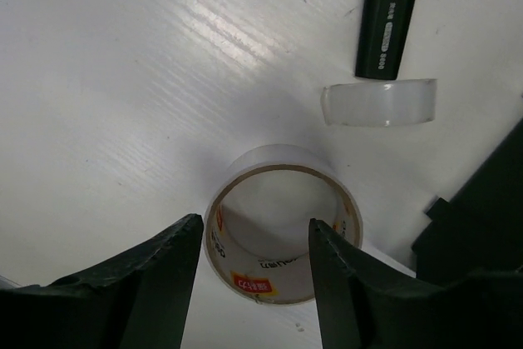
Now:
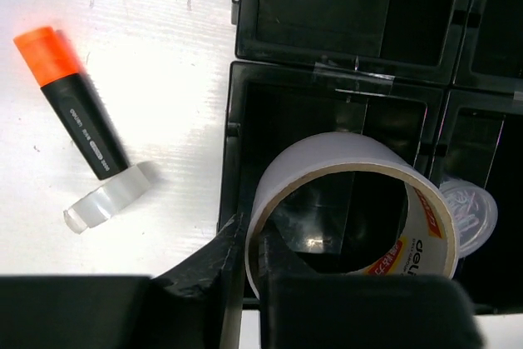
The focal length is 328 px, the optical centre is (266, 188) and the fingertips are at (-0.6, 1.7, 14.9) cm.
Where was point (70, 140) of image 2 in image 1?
[352, 8]
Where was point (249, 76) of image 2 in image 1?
out of view
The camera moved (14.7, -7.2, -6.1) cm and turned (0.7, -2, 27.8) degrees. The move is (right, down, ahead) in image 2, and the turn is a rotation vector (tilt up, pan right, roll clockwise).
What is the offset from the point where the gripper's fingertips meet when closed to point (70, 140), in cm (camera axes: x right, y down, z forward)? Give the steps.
Same point in image 1: (352, 8)
Lens distortion: small
Corrected for the turn = (352, 8) rotated by (-0.7, 2, -27.8) degrees = (270, -10)
Disparity in x = 270 - 70 = 200 px
Pixels from centre = 270 - 266 = 4 px
Depth = (focal length * move right - pixels from centre * move ahead) / disparity = (328 * 14.7 - 4 * (-6.1)) / 200 = (4821.6 - (-24.4)) / 200 = 4846 / 200 = 24.2 cm
Right of the camera ≈ -14.6 cm
Down from the camera ≈ -3.6 cm
Offset = (right, down, depth) - fingertips = (-14.6, -3.6, 24.2) - (-0.6, 1.7, 14.9) = (-14.0, -5.3, 9.3) cm
Between the fingers? no
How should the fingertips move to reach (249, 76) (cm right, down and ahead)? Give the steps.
Same point in image 1: out of view, so can't triangulate
Depth by eye ≈ 16.7 cm
Right of the camera = (x - centre x) * depth / focal length = (249 - 266) * 16.7 / 328 = -0.9 cm
Down from the camera = (y - centre y) * depth / focal length = (76 - 188) * 16.7 / 328 = -5.7 cm
Offset = (right, down, depth) - fingertips = (-0.9, -5.7, 16.7) - (-0.6, 1.7, 14.9) = (-0.3, -7.4, 1.8) cm
Between the fingers? no
